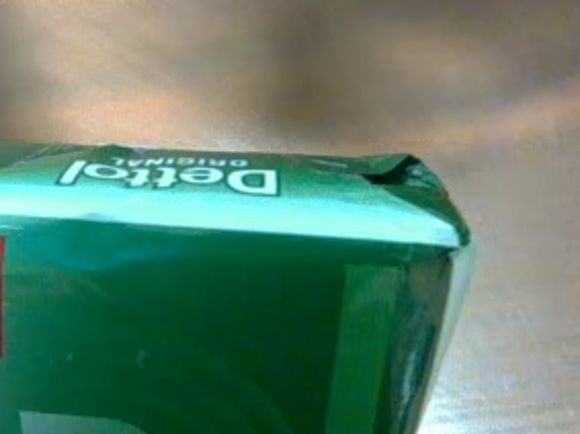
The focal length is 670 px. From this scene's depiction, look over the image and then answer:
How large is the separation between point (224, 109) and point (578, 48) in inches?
3.88

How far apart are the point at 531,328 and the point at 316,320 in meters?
0.168

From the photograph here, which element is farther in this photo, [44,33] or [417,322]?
[44,33]

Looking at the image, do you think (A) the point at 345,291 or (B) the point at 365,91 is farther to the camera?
(B) the point at 365,91

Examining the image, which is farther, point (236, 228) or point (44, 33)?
point (44, 33)

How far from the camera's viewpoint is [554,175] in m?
0.203

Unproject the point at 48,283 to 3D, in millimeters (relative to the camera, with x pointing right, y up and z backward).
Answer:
(-21, -6, -54)

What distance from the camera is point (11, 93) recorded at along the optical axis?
0.212m

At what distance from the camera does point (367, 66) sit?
203 millimetres

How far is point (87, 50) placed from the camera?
0.209 m

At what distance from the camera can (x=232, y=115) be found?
208 millimetres

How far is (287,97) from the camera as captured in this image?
0.206 metres

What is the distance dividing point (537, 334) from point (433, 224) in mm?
166

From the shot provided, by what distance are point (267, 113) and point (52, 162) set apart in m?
0.144

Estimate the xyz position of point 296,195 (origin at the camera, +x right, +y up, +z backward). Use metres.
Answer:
(0.000, 0.002, -0.061)

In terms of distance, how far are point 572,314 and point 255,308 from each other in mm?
174

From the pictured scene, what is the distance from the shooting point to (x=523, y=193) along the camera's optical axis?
0.204 metres

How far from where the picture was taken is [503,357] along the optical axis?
0.210m

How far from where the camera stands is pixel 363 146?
0.675ft

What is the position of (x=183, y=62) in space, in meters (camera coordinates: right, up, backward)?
(-0.034, 0.048, -0.207)

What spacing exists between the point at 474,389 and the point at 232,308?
17.3cm
